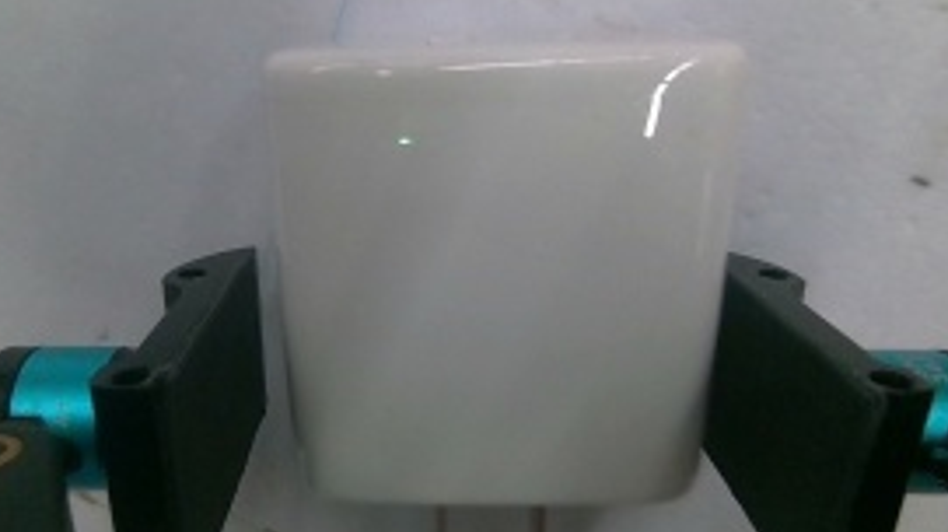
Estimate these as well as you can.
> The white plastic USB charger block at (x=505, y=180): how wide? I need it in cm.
4.0 cm
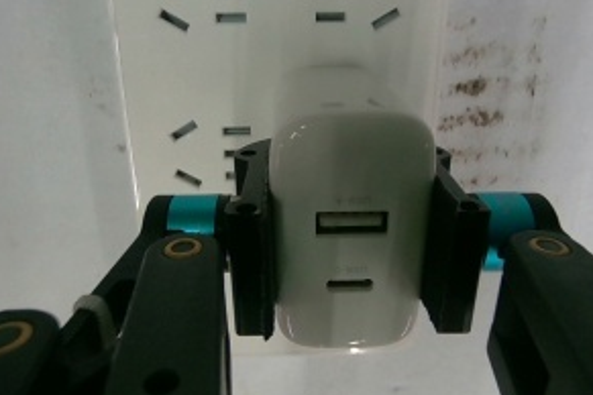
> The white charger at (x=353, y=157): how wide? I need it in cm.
3.1 cm
